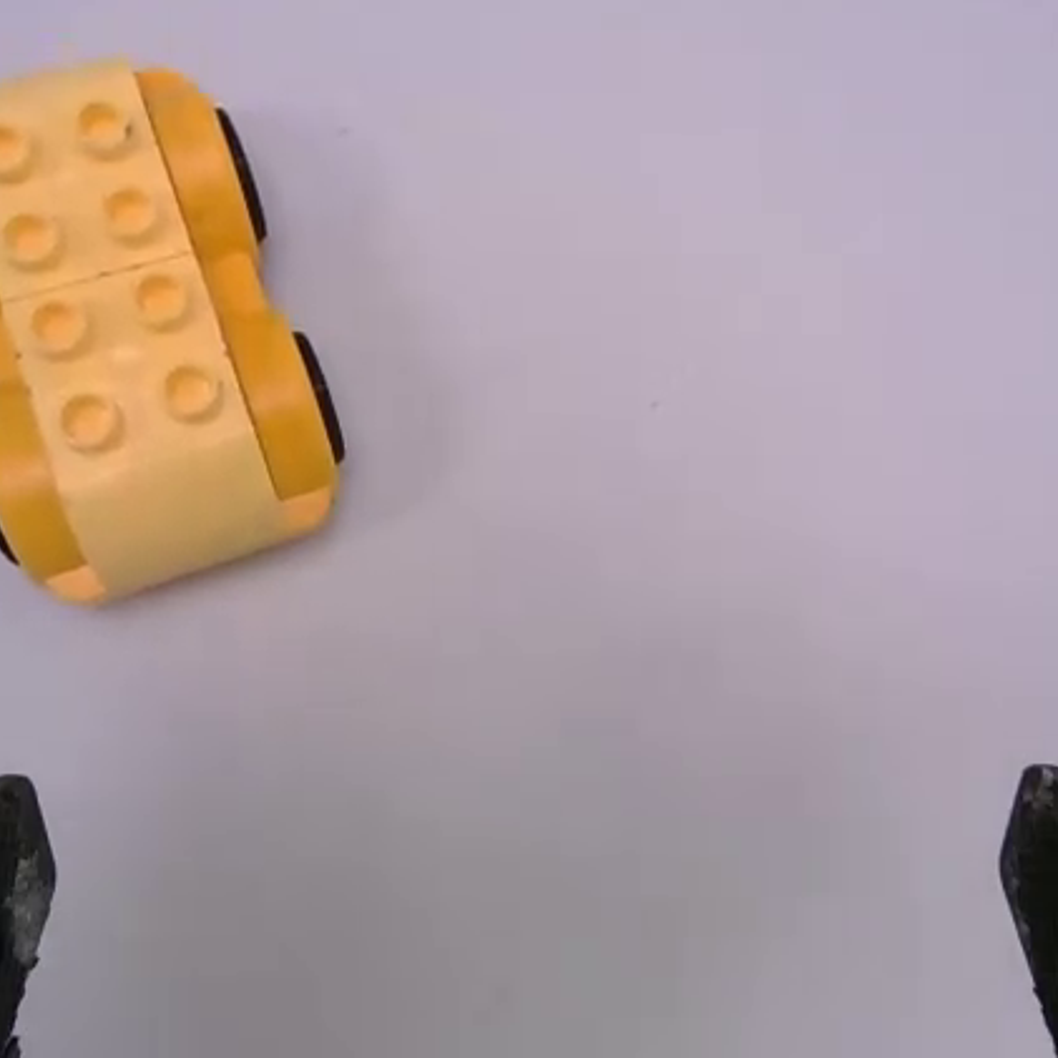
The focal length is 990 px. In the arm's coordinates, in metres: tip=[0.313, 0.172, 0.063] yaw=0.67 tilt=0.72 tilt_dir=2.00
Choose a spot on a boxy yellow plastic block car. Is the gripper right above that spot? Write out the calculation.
Boxy yellow plastic block car: at (154, 436)
Going straight down, the gripper lands at: (426, 768)
Offset right in the image ≈ -0.048 m
Offset up in the image ≈ 0.053 m
Image right, in the arm's axes = (cos(yaw), sin(yaw)) = (cos(0.67), sin(0.67)) = (0.784, 0.621)
Image up, in the arm's axes = (-sin(yaw), cos(yaw)) = (-0.621, 0.784)
Move = offset right · image right + offset up · image up = -0.048 · (0.784, 0.621) + 0.053 · (-0.621, 0.784) = (-0.071, 0.012) m
Goal = tip + move = (0.313, 0.172) + (-0.071, 0.012) = (0.242, 0.184) m
Length of the move = √((-0.071)² + 0.012²) = 0.072 m
Lined up (within 0.02 m)? 0.072 ≥ 0.02, so no
